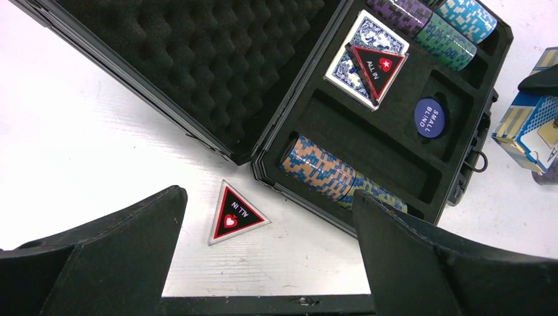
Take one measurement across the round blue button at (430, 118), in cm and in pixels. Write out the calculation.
Real size ≈ 4.7 cm
Edge pixels: (430, 98), (430, 137)
Apparent size = 137 − 98 = 39 px
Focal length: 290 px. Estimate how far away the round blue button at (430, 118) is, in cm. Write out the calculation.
Depth = focal length × real size / apparent size = 290 × 4.7 / 39 = 34.9 cm
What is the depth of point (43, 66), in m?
0.277
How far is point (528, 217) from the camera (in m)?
0.411
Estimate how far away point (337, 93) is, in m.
0.291
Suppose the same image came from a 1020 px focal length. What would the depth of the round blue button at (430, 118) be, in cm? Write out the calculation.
Depth = focal length × real size / apparent size = 1020 × 4.7 / 39 = 122.9 cm
